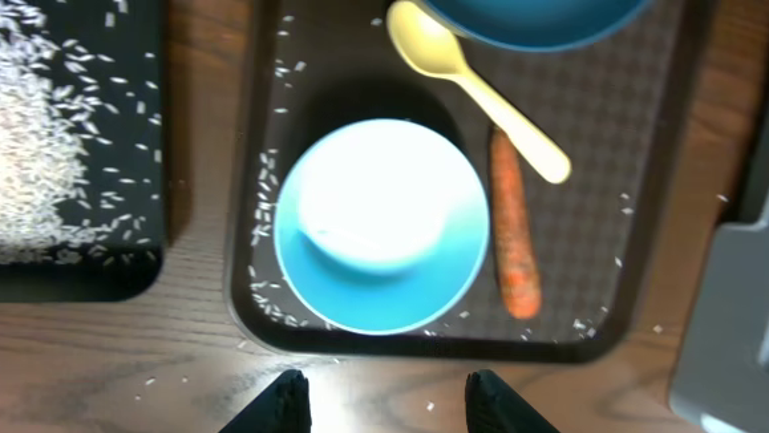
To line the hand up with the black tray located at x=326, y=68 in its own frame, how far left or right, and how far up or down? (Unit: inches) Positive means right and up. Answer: [-1.4, 2.0]
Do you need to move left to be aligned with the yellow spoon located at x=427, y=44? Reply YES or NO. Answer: NO
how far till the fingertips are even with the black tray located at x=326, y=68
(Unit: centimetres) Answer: 20.6
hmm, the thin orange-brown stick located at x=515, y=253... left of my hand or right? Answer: right
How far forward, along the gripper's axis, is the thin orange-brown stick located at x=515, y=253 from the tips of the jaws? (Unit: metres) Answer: 0.181
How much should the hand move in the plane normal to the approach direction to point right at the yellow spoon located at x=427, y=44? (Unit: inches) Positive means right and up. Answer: [1.0, 2.5]
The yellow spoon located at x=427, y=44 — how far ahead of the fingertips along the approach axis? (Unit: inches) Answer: 8.4
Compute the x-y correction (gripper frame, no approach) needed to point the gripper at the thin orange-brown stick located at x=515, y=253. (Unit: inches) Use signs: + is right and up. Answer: [3.4, -2.4]
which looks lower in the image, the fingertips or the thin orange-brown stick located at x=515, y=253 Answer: the fingertips
